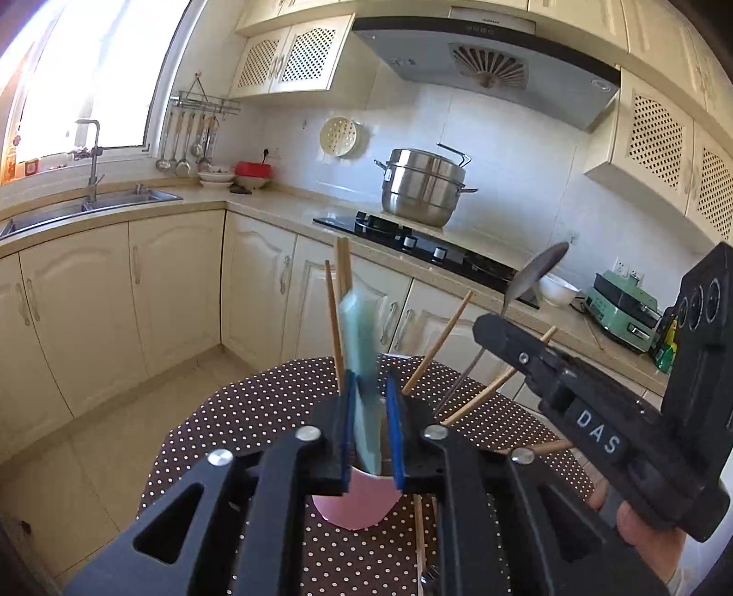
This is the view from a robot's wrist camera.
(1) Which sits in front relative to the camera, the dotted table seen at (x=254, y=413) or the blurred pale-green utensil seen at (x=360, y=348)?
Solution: The blurred pale-green utensil
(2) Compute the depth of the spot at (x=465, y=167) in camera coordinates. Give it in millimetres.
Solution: 1107 millimetres
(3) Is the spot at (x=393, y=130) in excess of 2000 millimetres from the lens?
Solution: No
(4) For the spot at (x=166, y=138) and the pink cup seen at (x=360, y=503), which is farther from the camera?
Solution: The spot at (x=166, y=138)
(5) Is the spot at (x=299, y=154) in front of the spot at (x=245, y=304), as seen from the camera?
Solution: No
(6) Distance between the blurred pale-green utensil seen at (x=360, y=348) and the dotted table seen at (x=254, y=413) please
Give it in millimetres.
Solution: 253 millimetres
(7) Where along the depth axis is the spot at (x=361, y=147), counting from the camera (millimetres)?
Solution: 1302 millimetres
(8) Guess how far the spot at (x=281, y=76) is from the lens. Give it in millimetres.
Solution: 1039 millimetres
